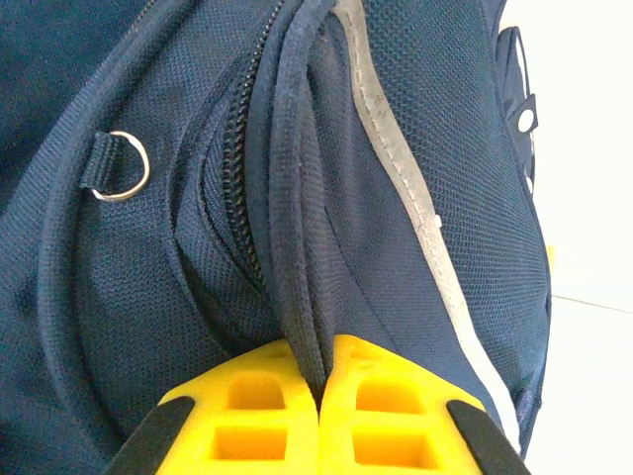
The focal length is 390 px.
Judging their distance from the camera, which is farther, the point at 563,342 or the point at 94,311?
the point at 563,342

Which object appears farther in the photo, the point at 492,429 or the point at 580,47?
the point at 580,47

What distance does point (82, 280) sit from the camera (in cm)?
8.4

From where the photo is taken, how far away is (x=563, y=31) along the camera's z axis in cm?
40.3

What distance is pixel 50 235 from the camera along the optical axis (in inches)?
3.17

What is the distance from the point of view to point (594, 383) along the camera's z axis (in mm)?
703

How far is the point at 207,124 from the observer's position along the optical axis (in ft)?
0.262

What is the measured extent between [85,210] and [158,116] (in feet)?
0.084

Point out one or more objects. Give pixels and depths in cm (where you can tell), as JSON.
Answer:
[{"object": "metal D-ring", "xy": [125, 166]}, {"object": "closed zip", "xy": [234, 187], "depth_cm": 7.5}]

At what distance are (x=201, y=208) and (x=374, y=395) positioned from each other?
0.050 metres

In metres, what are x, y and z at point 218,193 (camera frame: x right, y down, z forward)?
(-0.019, -0.008, 0.077)

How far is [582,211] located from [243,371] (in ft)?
2.216

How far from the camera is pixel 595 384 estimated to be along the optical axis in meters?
0.701

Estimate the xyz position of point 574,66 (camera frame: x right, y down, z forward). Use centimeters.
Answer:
(28.9, -18.8, 42.7)

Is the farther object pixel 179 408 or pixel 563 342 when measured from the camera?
pixel 563 342

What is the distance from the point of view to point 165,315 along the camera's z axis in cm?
8.5

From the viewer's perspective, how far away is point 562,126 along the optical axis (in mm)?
493

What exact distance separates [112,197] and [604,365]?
35.15 inches
